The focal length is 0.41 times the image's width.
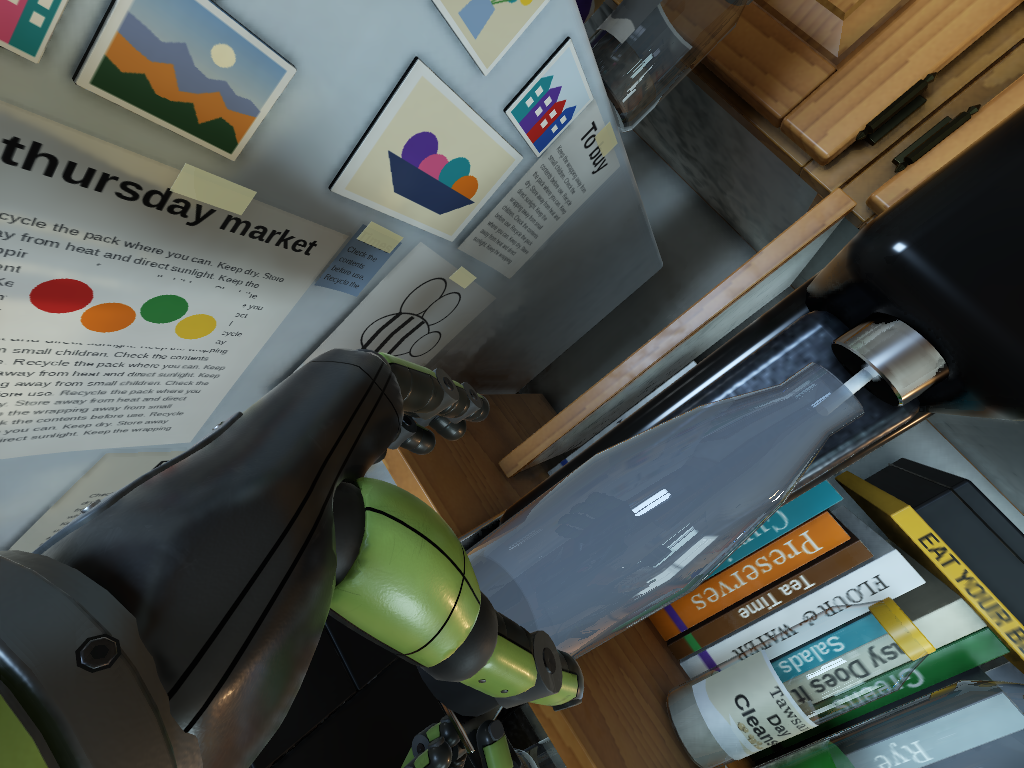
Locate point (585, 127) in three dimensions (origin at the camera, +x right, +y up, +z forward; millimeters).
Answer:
(50, 176, 309)

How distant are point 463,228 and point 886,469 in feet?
2.16

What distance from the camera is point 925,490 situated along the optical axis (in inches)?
19.46

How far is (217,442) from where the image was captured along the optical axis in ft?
0.29

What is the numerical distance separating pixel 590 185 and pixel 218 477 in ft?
1.20

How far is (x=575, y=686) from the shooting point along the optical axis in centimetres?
14.4

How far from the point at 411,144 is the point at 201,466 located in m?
0.21

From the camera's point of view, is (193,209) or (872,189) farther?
(872,189)

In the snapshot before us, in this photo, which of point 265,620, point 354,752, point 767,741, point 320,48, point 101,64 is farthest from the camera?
point 767,741

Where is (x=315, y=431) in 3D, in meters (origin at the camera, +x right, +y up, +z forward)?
(-0.042, -0.010, 0.096)

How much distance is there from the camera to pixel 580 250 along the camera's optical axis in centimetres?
46.8

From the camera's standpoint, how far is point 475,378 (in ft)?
1.97

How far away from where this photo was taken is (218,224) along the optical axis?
20.7 cm

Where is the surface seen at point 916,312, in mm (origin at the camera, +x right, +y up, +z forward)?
(177, 31, 197)

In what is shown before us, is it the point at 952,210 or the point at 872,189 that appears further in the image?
the point at 872,189

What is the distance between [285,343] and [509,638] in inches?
10.21

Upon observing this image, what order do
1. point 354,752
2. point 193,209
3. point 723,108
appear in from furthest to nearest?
point 723,108
point 354,752
point 193,209

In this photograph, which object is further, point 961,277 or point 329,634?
point 329,634

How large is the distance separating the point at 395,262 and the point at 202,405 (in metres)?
0.16

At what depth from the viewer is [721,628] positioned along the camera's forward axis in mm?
508

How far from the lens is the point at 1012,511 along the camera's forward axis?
1.908 ft

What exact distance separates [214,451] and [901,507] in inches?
22.59

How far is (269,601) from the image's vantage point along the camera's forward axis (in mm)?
68
